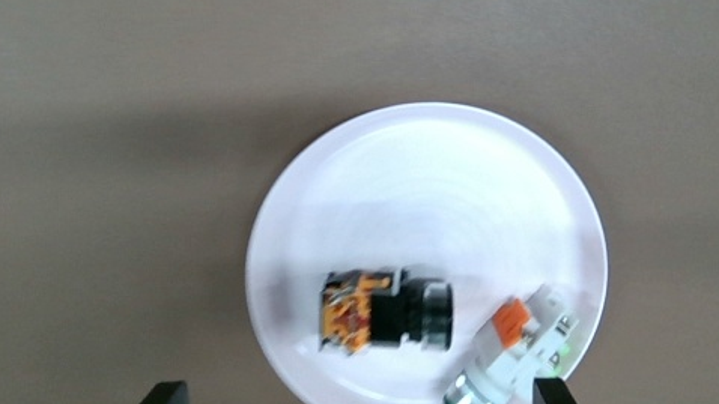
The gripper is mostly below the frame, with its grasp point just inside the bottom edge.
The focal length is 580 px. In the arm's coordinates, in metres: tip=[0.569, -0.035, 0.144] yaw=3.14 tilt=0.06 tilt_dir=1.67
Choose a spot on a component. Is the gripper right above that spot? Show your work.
Component: pixel (370, 307)
Where the gripper would land: (374, 240)
Offset right in the image ≈ -0.002 m
Offset up in the image ≈ -0.027 m
Image right, in the arm's axes = (cos(yaw), sin(yaw)) = (cos(3.14), sin(3.14)) = (-1.000, 0.002)
Image up, in the arm's axes = (-sin(yaw), cos(yaw)) = (-0.002, -1.000)
Move = offset right × image right + offset up × image up = -0.002 × (-1.000, 0.002) + (-0.027) × (-0.002, -1.000) = (0.002, 0.027) m
Target = tip + move = (0.569, -0.035) + (0.002, 0.027) = (0.571, -0.008) m
Length of the move = √(0.002² + 0.027²) = 0.027 m
Lined up (within 0.02 m)? 0.027 ≥ 0.02, so no
